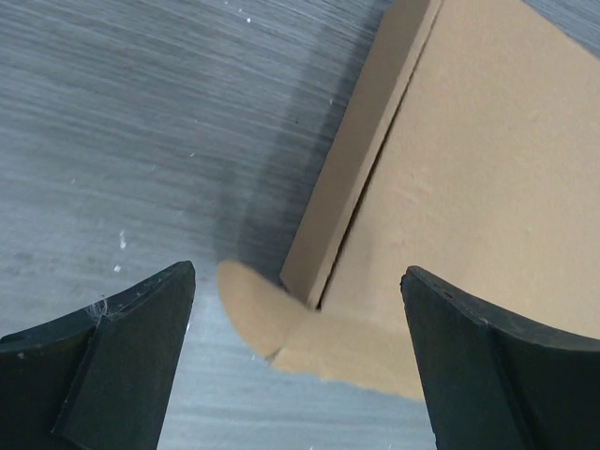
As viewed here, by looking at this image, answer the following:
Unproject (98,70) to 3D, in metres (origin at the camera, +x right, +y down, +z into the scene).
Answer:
(-0.107, -0.082, 0.192)

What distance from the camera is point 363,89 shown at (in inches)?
8.45

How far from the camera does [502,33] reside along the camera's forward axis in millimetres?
183

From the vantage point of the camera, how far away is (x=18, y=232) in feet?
0.643

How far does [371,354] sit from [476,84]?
15.3 cm

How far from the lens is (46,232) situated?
0.654 ft

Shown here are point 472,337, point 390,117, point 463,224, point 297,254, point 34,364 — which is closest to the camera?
point 34,364

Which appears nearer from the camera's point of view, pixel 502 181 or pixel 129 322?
pixel 129 322

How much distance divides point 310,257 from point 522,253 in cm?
12.3

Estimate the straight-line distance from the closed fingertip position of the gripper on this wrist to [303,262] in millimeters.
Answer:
53

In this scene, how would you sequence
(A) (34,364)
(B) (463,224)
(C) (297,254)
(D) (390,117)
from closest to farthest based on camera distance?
1. (A) (34,364)
2. (D) (390,117)
3. (B) (463,224)
4. (C) (297,254)

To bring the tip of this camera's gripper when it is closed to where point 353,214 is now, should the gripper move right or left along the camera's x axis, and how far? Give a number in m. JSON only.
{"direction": "right", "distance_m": 0.028}

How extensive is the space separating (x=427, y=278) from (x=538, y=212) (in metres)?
0.127

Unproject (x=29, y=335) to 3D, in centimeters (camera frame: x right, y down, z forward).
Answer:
(-5.8, 2.3, 7.7)

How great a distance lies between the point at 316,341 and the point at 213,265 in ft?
0.260

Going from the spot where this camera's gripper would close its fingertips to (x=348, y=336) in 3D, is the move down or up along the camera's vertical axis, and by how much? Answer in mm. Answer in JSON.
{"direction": "down", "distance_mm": 41}

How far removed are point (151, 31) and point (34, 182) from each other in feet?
0.335

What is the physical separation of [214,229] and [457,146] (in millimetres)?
144

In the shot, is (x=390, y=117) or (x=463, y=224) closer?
(x=390, y=117)

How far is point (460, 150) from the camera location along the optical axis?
187 mm

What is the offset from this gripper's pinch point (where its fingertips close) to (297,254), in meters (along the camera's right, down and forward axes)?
(0.001, -0.001, 0.068)

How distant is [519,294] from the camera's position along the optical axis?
214 millimetres

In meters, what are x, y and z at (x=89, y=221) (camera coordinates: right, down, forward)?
(-0.118, -0.003, 0.204)

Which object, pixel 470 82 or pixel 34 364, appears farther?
pixel 470 82

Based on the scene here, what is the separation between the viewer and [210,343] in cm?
23.7

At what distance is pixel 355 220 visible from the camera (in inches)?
7.00

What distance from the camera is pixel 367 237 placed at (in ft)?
0.593
